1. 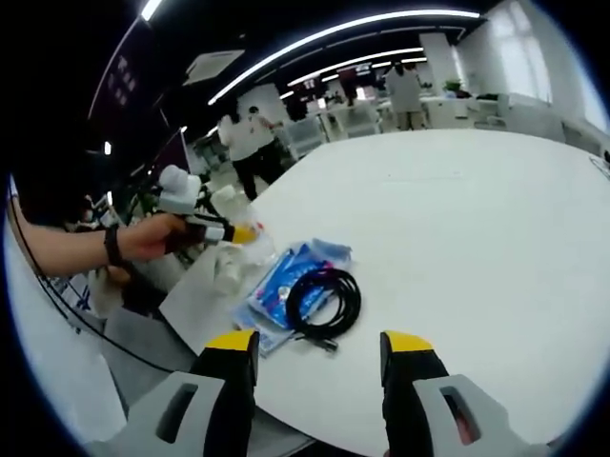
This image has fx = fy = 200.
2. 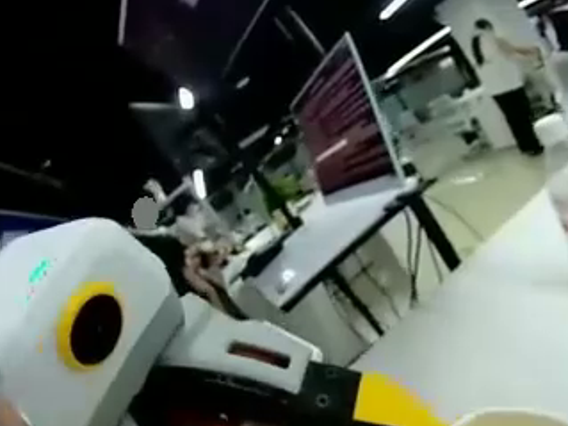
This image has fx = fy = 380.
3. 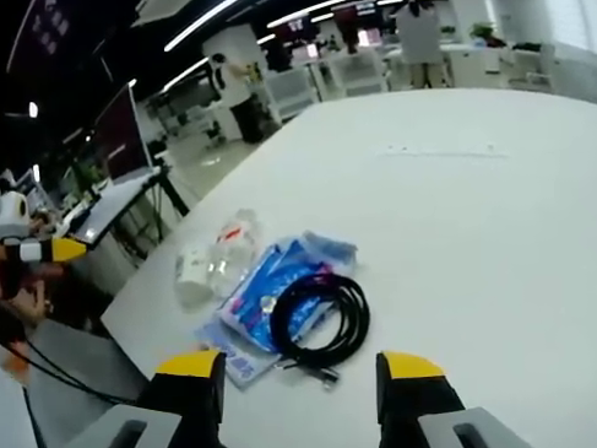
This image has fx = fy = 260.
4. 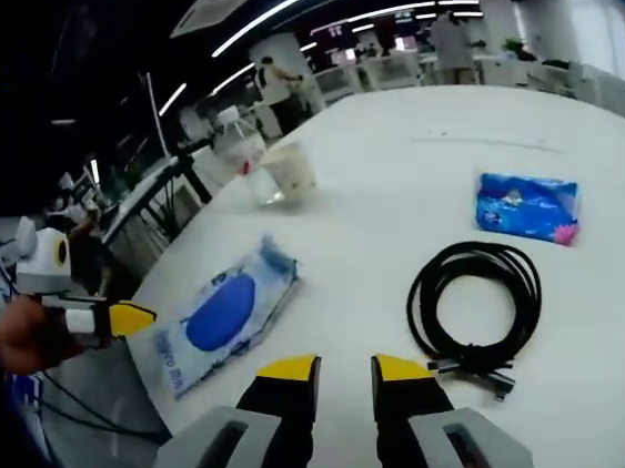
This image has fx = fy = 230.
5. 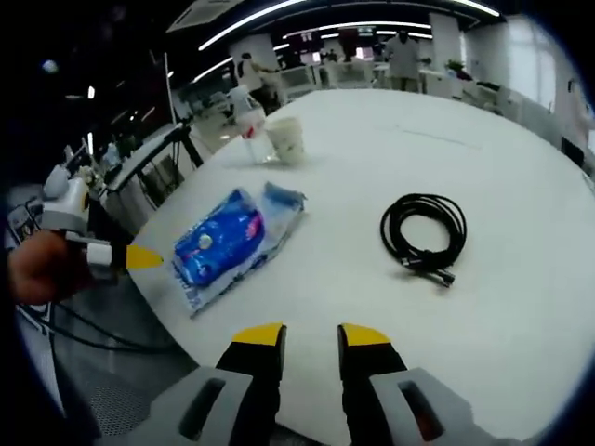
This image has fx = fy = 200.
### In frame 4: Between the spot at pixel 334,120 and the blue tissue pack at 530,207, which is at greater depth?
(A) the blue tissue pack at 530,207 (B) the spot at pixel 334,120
(B) the spot at pixel 334,120

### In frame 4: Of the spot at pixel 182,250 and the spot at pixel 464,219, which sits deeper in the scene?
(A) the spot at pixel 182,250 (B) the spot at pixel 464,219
(A) the spot at pixel 182,250

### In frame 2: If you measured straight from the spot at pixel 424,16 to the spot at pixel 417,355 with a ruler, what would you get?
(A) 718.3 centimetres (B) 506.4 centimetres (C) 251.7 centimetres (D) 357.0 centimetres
(B) 506.4 centimetres

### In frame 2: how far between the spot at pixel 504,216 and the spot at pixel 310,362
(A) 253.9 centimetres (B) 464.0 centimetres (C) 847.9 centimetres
(A) 253.9 centimetres

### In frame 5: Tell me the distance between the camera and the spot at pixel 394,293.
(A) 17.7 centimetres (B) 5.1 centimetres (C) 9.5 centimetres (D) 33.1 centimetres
(A) 17.7 centimetres

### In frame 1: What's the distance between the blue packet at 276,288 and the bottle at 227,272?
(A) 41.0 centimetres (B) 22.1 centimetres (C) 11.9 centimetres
(C) 11.9 centimetres

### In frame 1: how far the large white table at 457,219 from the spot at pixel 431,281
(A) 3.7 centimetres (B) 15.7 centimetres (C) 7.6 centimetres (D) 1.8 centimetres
(B) 15.7 centimetres

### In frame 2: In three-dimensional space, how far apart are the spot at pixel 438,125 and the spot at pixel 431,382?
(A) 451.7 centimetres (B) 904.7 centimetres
(A) 451.7 centimetres

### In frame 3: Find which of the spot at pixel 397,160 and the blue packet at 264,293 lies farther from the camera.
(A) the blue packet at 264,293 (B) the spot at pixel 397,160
(B) the spot at pixel 397,160

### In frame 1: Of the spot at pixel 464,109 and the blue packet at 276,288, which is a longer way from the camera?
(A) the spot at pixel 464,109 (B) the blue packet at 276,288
(A) the spot at pixel 464,109

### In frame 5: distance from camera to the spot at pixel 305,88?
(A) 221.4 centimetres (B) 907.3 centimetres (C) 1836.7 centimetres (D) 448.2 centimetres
(A) 221.4 centimetres

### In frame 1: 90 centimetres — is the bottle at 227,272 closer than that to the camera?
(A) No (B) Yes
(B) Yes

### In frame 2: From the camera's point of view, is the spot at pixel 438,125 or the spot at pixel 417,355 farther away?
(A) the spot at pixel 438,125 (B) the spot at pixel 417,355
(A) the spot at pixel 438,125

